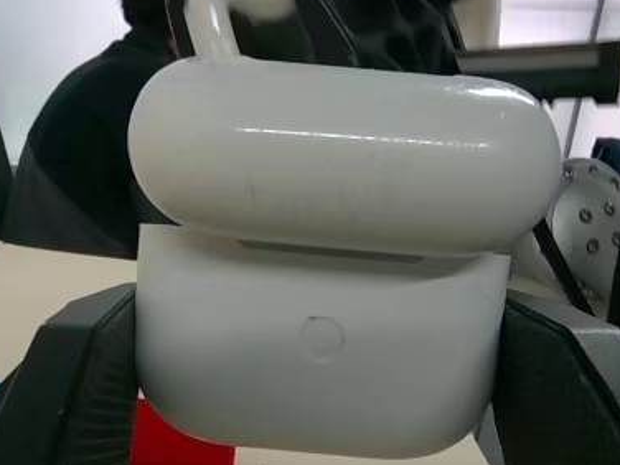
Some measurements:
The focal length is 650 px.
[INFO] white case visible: yes
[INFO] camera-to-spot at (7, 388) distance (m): 0.069
